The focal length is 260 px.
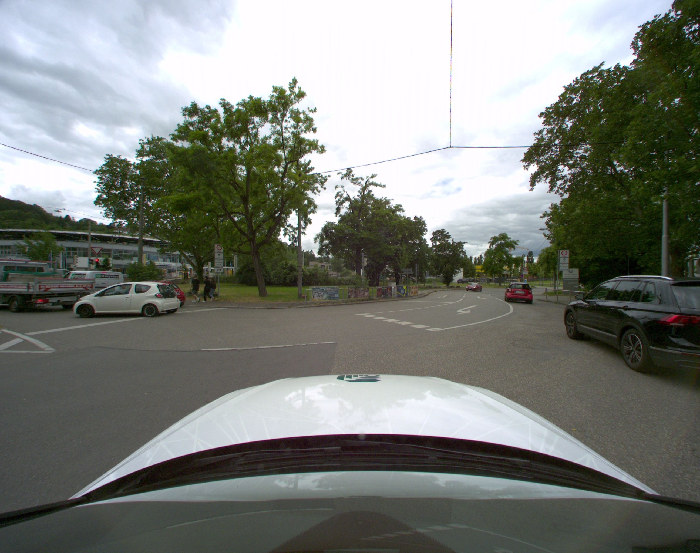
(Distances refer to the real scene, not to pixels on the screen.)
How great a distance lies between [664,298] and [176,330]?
1079 centimetres

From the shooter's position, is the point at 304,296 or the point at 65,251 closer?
the point at 304,296

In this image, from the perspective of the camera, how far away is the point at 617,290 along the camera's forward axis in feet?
17.1

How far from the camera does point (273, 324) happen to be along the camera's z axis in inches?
349

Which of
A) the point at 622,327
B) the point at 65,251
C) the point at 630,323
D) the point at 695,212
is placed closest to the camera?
the point at 630,323

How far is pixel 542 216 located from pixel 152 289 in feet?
107

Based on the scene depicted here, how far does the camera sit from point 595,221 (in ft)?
64.2

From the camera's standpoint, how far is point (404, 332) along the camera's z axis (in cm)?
744

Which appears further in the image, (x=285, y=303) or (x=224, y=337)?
(x=285, y=303)

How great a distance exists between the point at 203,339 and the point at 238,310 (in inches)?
310

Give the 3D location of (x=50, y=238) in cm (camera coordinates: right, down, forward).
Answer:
(-7568, -907, 6510)

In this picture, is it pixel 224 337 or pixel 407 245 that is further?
pixel 407 245

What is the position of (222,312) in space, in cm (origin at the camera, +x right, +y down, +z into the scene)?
(-634, 179, 1257)

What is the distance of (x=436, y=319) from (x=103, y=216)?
38357mm

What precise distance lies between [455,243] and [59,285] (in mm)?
52330

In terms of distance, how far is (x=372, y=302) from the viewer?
60.8ft

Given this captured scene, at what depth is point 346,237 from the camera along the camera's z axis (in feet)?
79.0

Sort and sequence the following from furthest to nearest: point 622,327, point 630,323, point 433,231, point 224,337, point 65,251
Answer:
1. point 65,251
2. point 433,231
3. point 224,337
4. point 622,327
5. point 630,323

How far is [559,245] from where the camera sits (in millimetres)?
23988

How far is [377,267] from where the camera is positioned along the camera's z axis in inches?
1726

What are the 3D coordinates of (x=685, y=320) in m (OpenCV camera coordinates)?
(4.51, 0.62, 3.58)

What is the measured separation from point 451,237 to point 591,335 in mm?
54275

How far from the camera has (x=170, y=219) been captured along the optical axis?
95.9 feet
